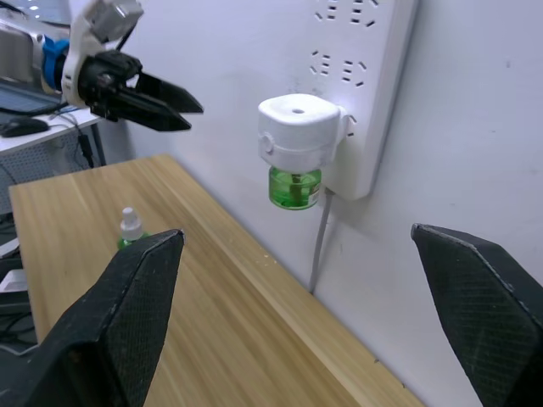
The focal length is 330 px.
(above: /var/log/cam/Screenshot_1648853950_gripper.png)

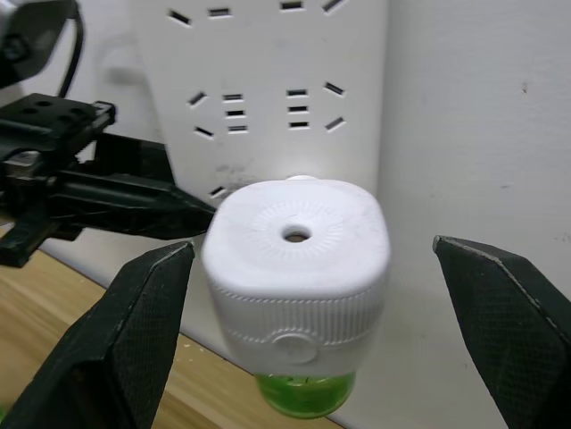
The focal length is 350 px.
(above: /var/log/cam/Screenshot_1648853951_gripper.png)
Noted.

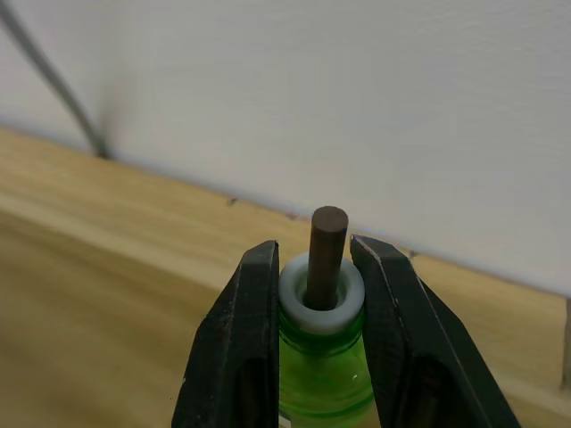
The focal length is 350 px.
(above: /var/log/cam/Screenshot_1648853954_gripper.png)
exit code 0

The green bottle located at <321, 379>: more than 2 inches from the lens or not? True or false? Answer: true
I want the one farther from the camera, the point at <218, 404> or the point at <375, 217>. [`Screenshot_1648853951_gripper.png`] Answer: the point at <218, 404>
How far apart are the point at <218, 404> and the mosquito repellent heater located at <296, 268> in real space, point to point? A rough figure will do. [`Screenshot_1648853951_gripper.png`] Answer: 10 inches
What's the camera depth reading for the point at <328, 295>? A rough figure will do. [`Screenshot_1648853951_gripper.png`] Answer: 4 inches
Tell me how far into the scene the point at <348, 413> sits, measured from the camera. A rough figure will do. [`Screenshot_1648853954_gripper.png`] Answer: 4 inches
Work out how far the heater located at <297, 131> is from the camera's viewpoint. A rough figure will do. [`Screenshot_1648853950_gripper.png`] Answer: 9 inches
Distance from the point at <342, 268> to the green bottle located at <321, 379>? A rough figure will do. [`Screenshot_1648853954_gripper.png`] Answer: 1 inch
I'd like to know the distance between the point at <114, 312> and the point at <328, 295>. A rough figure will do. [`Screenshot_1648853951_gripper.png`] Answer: 2 inches
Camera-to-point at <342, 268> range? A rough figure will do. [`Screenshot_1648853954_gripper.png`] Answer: 3 inches
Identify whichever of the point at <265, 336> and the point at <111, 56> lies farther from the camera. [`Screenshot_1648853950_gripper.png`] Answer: the point at <265, 336>
